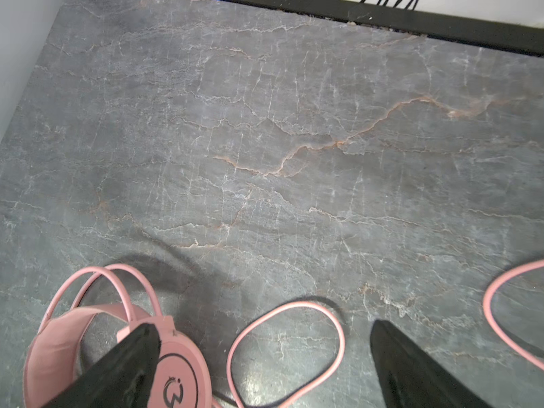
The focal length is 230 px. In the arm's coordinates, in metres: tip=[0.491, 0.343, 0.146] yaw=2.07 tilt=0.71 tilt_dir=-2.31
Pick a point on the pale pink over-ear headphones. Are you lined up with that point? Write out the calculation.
Pale pink over-ear headphones: at (181, 388)
Spot straight below the gripper: (298, 286)
Offset right in the image: about -0.097 m
Offset up in the image: about -0.075 m
Image right, in the arm's axes = (cos(yaw), sin(yaw)) = (cos(2.07), sin(2.07)) = (-0.479, 0.878)
Image up, in the arm's axes = (-sin(yaw), cos(yaw)) = (-0.878, -0.479)
Move = offset right * image right + offset up * image up = -0.097 * (-0.479, 0.878) + (-0.075) * (-0.878, -0.479) = (0.112, -0.049) m
New position = tip + move = (0.491, 0.343) + (0.112, -0.049) = (0.603, 0.294) m
Distance to move = sqrt(0.112^2 + (-0.049)^2) = 0.122 m
Lined up (within 0.02 m)? 0.122 >= 0.02, so no
